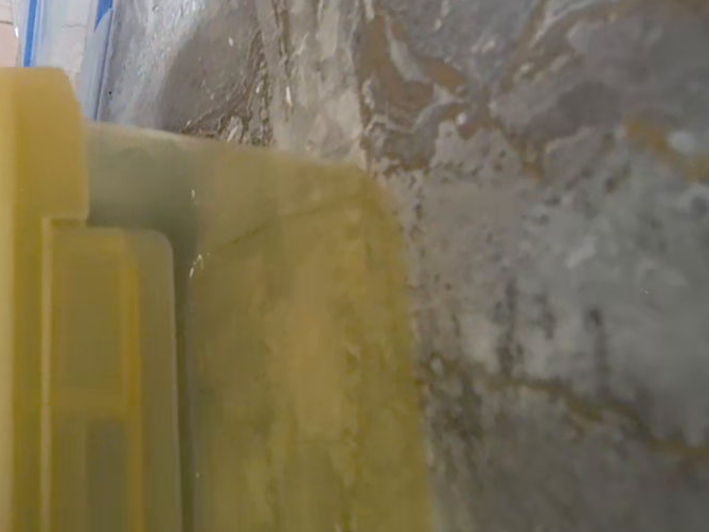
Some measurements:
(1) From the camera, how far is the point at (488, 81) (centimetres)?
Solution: Its depth is about 11.3 cm.
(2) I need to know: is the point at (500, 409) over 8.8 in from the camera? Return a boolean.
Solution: False
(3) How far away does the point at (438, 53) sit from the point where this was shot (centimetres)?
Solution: Around 12.1 cm.
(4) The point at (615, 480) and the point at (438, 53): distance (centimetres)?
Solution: approx 6.2 cm
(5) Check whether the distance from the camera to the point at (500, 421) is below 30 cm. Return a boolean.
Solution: True
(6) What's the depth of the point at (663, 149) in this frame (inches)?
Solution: About 3.6 in from the camera.
